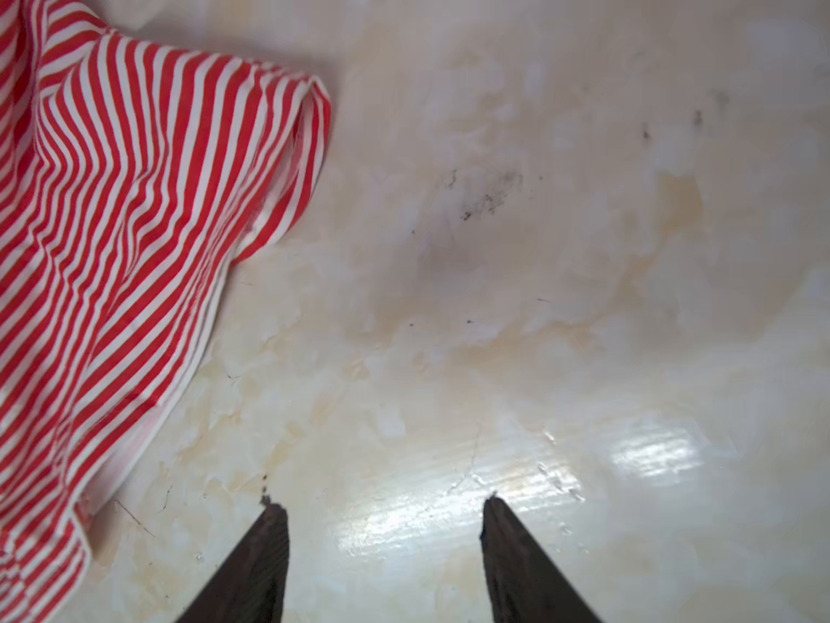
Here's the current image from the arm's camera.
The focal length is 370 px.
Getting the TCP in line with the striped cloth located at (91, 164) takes 0.159 m to the left and 0.064 m up.
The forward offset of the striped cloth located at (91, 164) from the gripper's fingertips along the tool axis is 0.155 m.
